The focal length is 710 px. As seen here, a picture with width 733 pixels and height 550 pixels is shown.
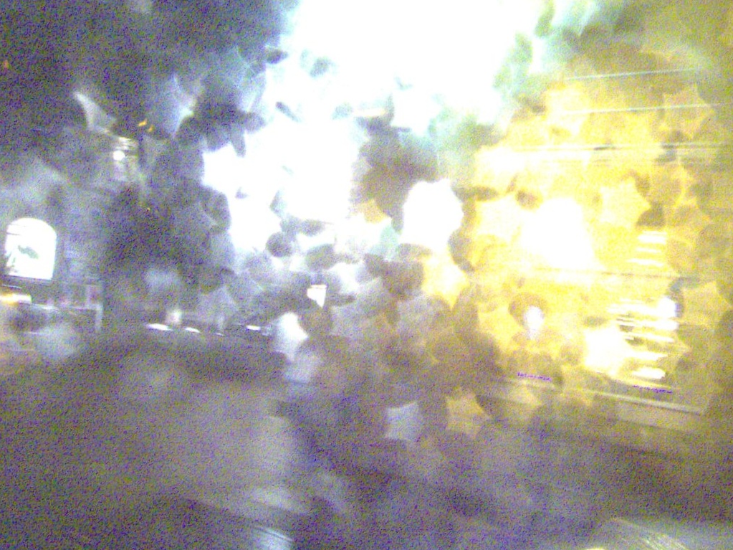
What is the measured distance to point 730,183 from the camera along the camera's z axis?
15.5 ft

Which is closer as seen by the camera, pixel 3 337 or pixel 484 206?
pixel 484 206

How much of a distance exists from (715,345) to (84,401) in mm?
6515

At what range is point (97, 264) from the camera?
86.3 ft

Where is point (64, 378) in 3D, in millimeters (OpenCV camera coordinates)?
(-4146, 1390, 9896)

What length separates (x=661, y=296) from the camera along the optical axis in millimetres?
5195

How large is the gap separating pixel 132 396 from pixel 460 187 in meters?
5.11

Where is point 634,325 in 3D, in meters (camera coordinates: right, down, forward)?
(2.06, 0.37, 5.32)

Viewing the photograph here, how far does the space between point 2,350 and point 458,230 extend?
7.99m

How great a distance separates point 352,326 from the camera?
5124mm

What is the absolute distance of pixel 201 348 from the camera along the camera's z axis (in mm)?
14533

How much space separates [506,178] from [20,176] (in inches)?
1089

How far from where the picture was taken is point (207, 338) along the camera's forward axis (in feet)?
48.0

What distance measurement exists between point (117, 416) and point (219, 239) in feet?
86.3

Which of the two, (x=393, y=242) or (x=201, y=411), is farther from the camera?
(x=201, y=411)

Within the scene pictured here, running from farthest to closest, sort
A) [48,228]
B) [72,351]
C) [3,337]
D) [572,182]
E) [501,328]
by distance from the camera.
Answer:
[48,228] > [72,351] > [3,337] > [501,328] > [572,182]

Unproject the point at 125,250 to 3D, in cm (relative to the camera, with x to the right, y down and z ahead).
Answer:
(-1054, -97, 3192)

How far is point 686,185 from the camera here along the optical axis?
5.09 meters

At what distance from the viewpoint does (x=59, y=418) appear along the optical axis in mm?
7052

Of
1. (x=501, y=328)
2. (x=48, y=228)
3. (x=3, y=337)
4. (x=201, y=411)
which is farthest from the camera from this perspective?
(x=48, y=228)

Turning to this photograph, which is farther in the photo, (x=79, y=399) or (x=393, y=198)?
(x=79, y=399)

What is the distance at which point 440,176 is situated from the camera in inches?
238

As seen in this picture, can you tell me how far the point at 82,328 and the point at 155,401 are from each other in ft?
44.9
